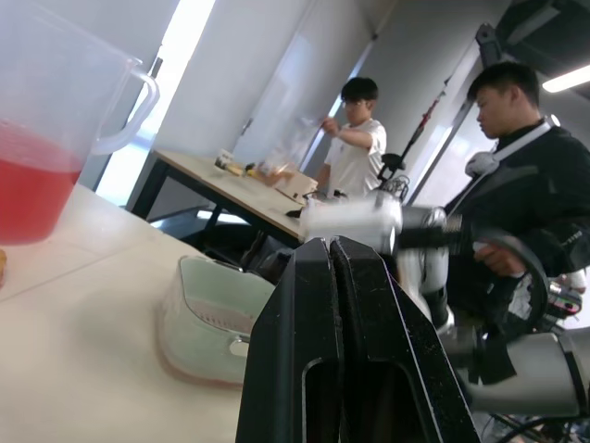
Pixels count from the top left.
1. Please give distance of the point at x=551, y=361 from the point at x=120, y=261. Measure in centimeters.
Best guess: 50.2cm.
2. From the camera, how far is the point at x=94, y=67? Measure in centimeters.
It's about 42.9cm away.
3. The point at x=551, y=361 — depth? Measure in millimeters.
The camera is 278mm from the point at x=551, y=361.
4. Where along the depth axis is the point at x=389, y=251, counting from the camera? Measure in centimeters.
The camera is 15.5cm from the point at x=389, y=251.
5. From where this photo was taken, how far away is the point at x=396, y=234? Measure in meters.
The camera is 0.155m from the point at x=396, y=234.
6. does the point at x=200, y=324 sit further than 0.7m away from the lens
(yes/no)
No.
